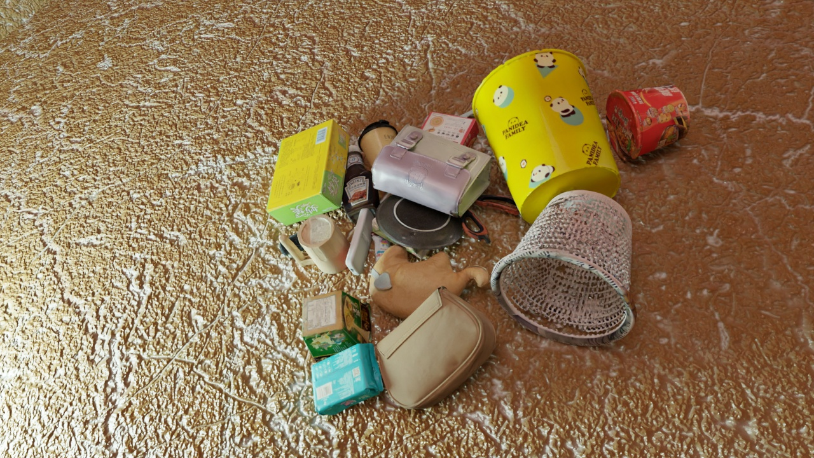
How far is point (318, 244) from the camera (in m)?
1.14
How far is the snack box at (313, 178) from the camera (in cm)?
129.9
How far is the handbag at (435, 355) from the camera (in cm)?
98.8
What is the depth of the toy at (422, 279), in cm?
107.4
